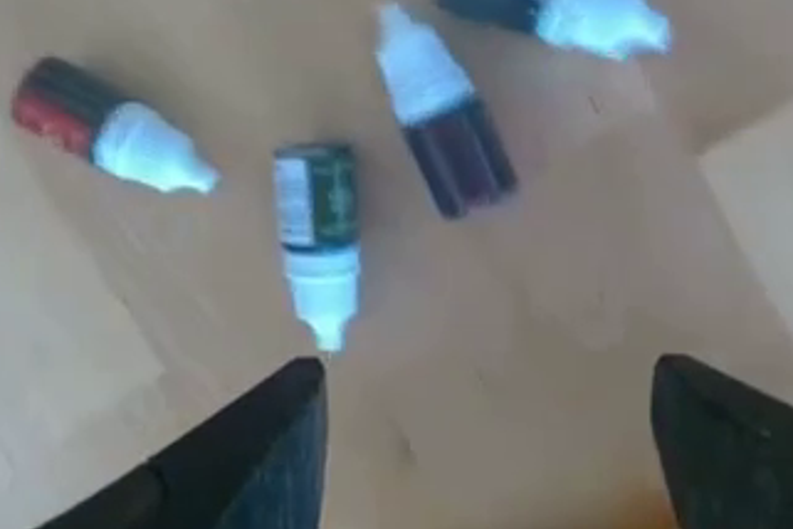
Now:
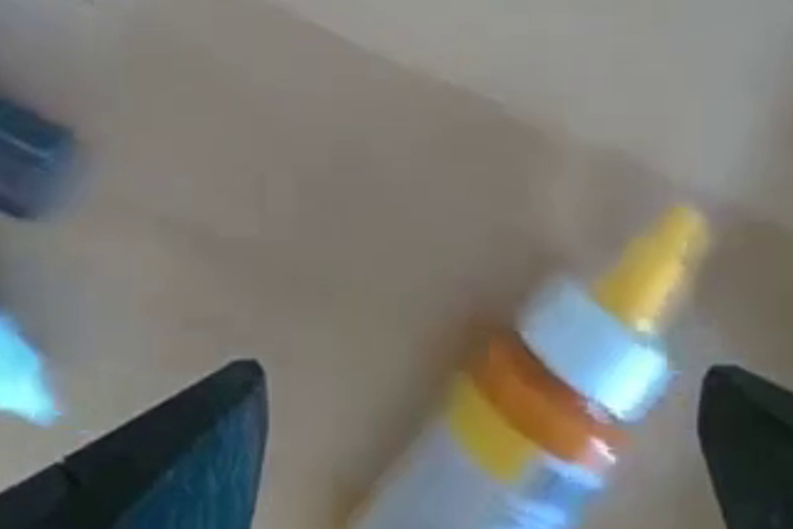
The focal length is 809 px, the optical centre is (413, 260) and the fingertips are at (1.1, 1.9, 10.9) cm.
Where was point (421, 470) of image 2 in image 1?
out of view
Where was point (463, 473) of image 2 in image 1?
out of view
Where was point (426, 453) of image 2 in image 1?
out of view
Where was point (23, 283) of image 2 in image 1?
[387, 249]
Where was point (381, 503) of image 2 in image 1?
out of view
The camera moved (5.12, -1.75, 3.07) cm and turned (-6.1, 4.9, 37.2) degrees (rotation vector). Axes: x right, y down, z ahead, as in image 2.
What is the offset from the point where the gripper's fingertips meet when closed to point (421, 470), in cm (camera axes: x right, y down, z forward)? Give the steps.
Match in image 1: out of view, so can't triangulate
Estimated depth ≈ 16.3 cm
Right of the camera = (x − centre x) × depth ÷ focal length = (421 − 413) × 16.3 ÷ 809 = 0.2 cm
Down from the camera = (y − centre y) × depth ÷ focal length = (470 − 260) × 16.3 ÷ 809 = 4.2 cm
From the fingertips = (right, down, depth) − fingertips = (0.2, 4.2, 16.3) − (1.1, 1.9, 10.9) = (-0.9, 2.3, 5.4) cm
Is that point where the fingertips would close? no
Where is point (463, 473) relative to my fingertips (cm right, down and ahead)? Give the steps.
Match in image 1: out of view, so can't triangulate
Estimated depth ≈ 15.6 cm
Right of the camera = (x − centre x) × depth ÷ focal length = (463 − 413) × 15.6 ÷ 809 = 1.0 cm
Down from the camera = (y − centre y) × depth ÷ focal length = (473 − 260) × 15.6 ÷ 809 = 4.1 cm
From the fingertips = (right, down, depth) − fingertips = (1.0, 4.1, 15.6) − (1.1, 1.9, 10.9) = (-0.1, 2.2, 4.7) cm
Is that point where the fingertips would close? no
